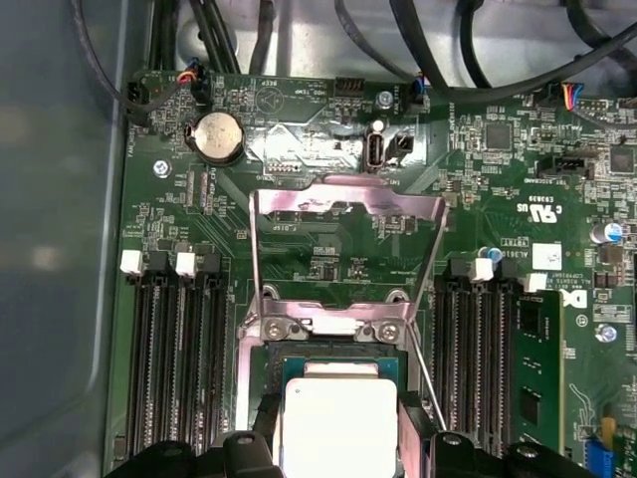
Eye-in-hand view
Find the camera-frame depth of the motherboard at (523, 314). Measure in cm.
Estimated at 15.9 centimetres.

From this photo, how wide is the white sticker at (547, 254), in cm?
About 1.3 centimetres across.

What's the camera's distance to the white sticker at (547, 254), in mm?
Roughly 173 millimetres.

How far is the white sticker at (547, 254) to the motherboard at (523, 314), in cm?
roughly 3.4 centimetres

